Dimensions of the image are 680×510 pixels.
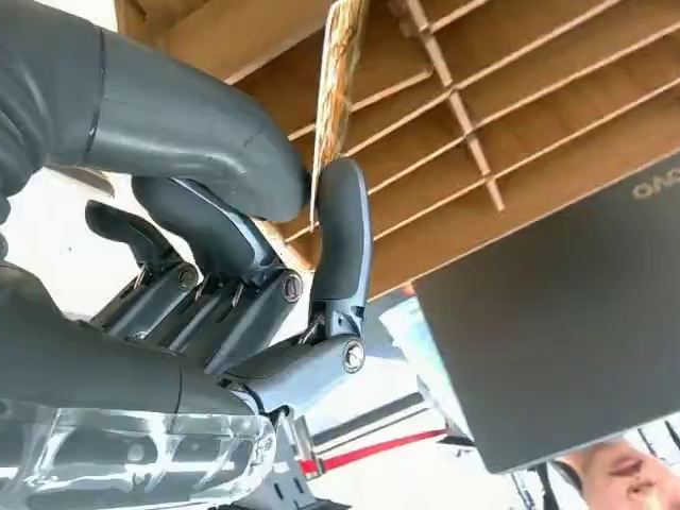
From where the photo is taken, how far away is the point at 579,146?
0.24m

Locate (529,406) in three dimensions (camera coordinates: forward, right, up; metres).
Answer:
(0.254, 0.104, -0.083)

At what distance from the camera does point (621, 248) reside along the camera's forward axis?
275 mm

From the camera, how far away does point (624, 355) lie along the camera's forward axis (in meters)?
0.25

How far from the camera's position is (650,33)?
19.7cm

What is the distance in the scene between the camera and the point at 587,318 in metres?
0.26

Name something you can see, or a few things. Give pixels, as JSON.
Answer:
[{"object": "card", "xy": [336, 87]}]

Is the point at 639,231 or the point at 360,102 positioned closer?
the point at 360,102

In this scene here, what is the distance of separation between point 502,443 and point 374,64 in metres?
0.20

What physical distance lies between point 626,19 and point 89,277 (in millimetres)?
395

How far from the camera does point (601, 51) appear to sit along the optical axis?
0.20 metres

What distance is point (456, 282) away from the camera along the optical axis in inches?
12.24

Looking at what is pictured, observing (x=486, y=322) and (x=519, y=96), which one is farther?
(x=486, y=322)

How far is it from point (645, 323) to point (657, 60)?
0.13 meters

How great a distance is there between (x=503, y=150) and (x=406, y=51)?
7.1cm

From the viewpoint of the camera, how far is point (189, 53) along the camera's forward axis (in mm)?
182

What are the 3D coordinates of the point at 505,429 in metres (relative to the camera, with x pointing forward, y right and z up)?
(0.253, 0.090, -0.096)

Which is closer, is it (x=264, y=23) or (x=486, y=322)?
(x=264, y=23)
